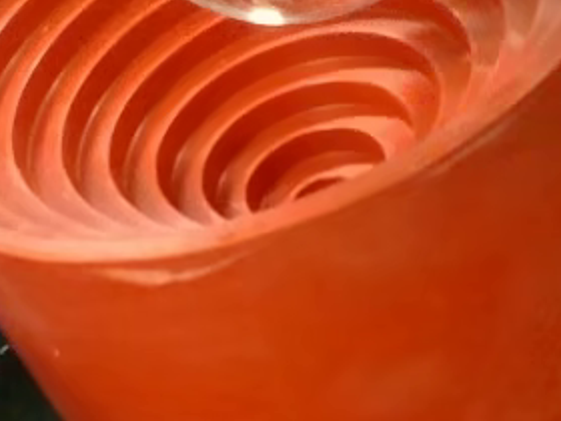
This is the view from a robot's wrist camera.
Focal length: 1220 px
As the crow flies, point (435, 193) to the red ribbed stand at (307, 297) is 1.6 cm.
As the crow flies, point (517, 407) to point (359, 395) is 1.9 cm.
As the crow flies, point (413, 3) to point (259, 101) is 2.6 cm.
